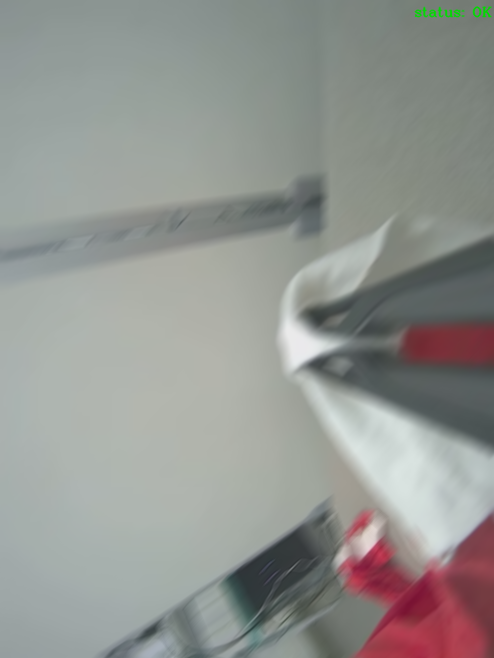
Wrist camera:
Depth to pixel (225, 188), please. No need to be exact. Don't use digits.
Six hundred thirty-six millimetres
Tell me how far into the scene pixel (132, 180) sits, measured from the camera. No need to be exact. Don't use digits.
Five hundred fifty-six millimetres
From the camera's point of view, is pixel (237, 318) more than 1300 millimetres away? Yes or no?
No
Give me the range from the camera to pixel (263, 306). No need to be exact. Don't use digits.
Seven hundred forty-eight millimetres
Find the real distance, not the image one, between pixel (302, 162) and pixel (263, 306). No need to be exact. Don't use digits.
Two hundred ninety-six millimetres
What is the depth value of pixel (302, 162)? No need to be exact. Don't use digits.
Six hundred ninety-six millimetres
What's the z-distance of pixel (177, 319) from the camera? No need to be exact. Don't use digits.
Six hundred sixty millimetres
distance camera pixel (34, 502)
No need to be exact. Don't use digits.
Six hundred thirty-three millimetres
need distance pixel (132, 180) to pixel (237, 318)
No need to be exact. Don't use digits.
Three hundred eighteen millimetres
